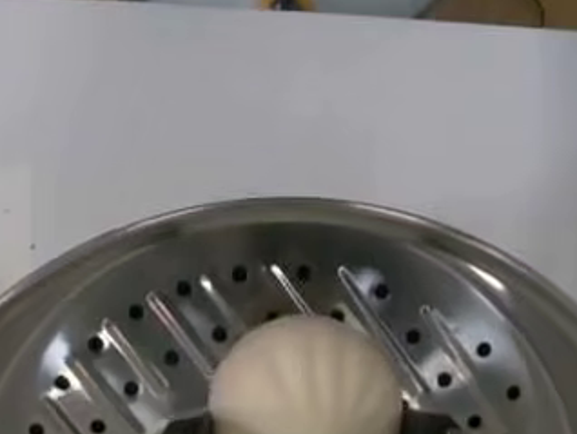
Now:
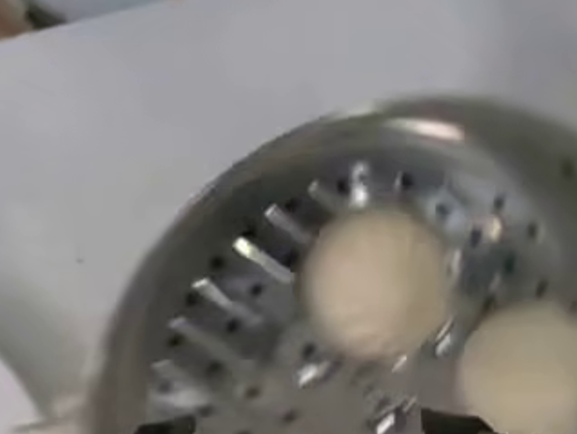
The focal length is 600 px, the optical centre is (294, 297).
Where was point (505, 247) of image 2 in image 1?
[475, 400]
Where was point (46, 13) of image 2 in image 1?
out of view
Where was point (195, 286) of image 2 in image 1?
[94, 328]
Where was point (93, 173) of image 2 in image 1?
[73, 158]
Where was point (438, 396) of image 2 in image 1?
out of view
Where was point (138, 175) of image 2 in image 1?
[121, 176]
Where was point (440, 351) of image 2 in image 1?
out of view
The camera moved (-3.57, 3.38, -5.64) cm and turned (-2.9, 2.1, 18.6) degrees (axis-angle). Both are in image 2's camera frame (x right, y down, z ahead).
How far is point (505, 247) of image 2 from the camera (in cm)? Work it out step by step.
Match in image 1: (475, 400)
Lens distortion: small
With the camera's turn undone = (475, 400) rotated by (2.9, -2.1, -18.6) degrees = (469, 310)
Disparity in y = 310 - 247 = 63 px
Pixels from centre = 310 - 297 = 13 px
Depth = (focal length · move down - pixels from centre · move ahead) / disparity = (600 · 3.38 - 13 · (-5.64)) / 63 = (2028 - (-73.32)) / 63 = 2101.32 / 63 = 33.4 cm
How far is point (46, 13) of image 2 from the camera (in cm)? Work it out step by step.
Match in image 1: out of view, so can't triangulate
Estimated depth ≈ 90.0 cm
